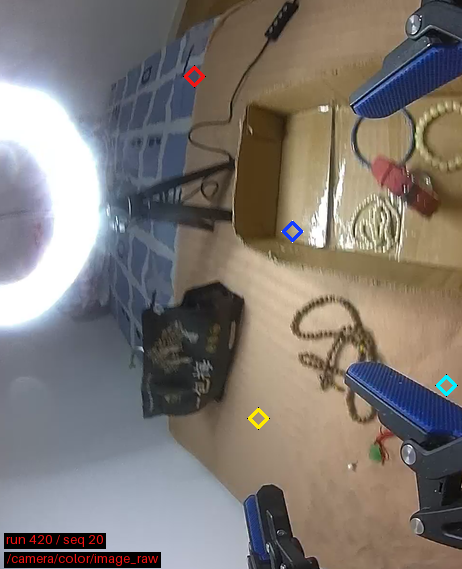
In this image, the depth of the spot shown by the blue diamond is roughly 13.2 inches.
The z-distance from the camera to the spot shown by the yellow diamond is 17.6 inches.
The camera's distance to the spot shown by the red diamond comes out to 20.0 inches.
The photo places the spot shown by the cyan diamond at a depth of 8.4 inches.
